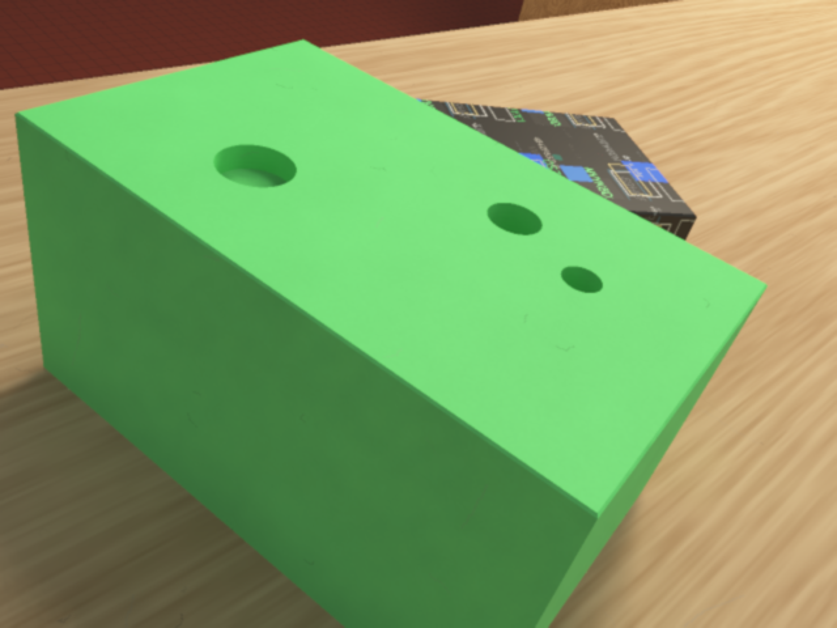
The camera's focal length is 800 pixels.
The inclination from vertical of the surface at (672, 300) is 90°.
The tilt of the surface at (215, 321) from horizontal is 90°.
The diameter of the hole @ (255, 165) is 0.7 in.
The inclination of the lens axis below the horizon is 38°.
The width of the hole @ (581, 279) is 0.4 in.
